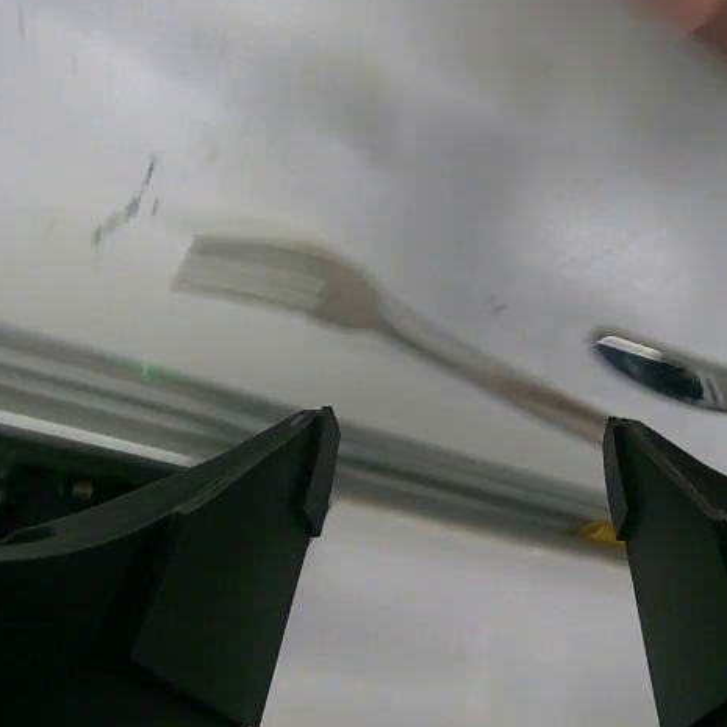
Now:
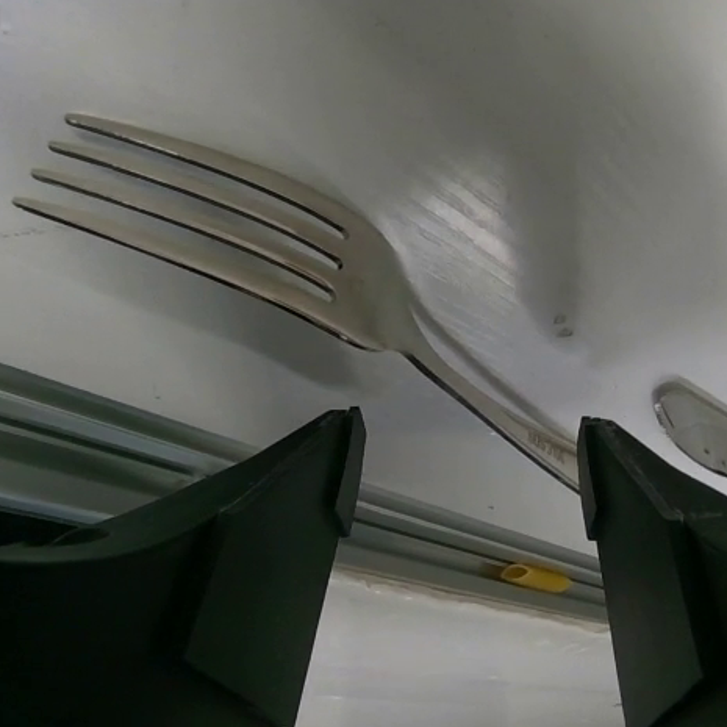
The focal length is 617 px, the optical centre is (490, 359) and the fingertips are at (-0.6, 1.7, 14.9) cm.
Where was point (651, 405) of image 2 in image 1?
[589, 348]
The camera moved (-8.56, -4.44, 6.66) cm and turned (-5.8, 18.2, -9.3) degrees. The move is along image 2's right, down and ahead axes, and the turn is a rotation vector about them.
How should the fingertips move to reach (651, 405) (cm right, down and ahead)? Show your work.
In image 1: (589, 348)
Lens distortion: small
With the camera's turn undone = (589, 348) rotated by (5.8, -18.2, 9.3) degrees = (398, 285)
Shift in x = 398 - 651 = -253 px
Pixels from centre = 398 - 490 = -92 px
Depth = (focal length * move right - pixels from centre * move ahead) / shift = (617 * (-8.56) - (-92) * 6.66) / (-253) = (-5281.52 - (-612.72)) / (-253) = -4668.8 / (-253) = 18.5 cm
Right of the camera = (x - centre x) * depth / focal length = (651 - 490) * 18.5 / 617 = 4.8 cm
Down from the camera = (y - centre y) * depth / focal length = (405 - 359) * 18.5 / 617 = 1.4 cm
Offset = (right, down, depth) - fingertips = (4.8, 1.4, 18.5) - (-0.6, 1.7, 14.9) = (5.4, -0.3, 3.6) cm
Between the fingers? no
